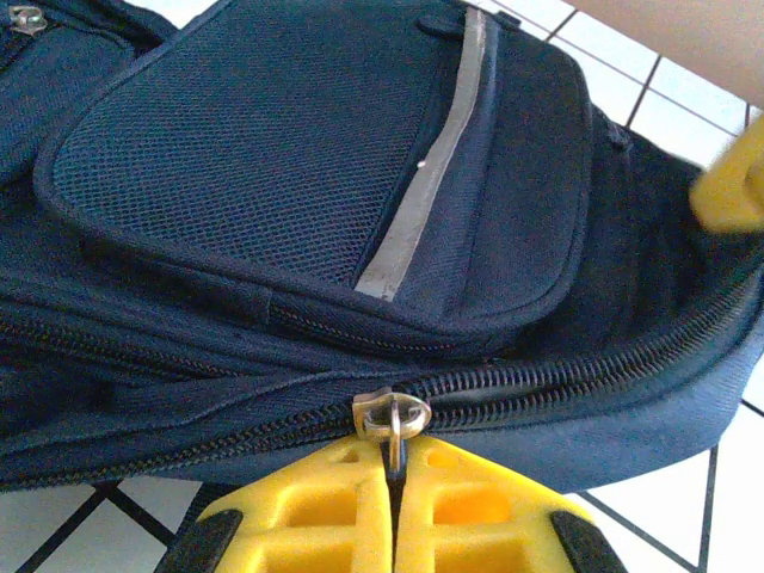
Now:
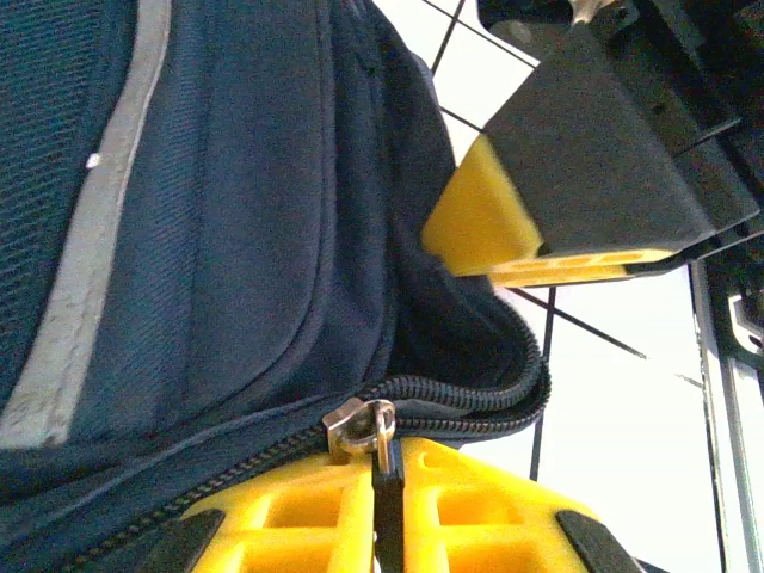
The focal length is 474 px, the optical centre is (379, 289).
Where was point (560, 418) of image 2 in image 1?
[733, 490]
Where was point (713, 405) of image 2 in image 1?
out of view
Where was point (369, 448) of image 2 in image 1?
moved
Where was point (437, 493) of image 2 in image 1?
on the gripper
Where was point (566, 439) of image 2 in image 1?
[740, 512]
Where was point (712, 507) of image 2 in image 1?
out of view
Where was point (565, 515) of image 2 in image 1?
on the gripper
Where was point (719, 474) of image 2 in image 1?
out of view
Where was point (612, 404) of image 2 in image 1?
out of view
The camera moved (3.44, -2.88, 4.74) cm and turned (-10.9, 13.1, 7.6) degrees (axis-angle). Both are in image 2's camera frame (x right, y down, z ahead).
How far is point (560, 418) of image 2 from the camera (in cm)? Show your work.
Same point in image 1: (733, 490)
Lens distortion: small
Corrected for the turn = (733, 490) rotated by (10.9, -13.1, -7.6) degrees = (588, 339)
Disparity in y = 339 - 418 = -79 px
Pixels from centre = 339 - 289 = 50 px
Depth = (focal length * move down - pixels from centre * move ahead) / disparity = (474 * (-2.88) - 50 * 4.74) / (-79) = (-1365.12 - 237) / (-79) = -1602.12 / (-79) = 20.3 cm
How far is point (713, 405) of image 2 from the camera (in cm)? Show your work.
Same point in image 1: out of view, so can't triangulate
Depth by eye: about 24.8 cm
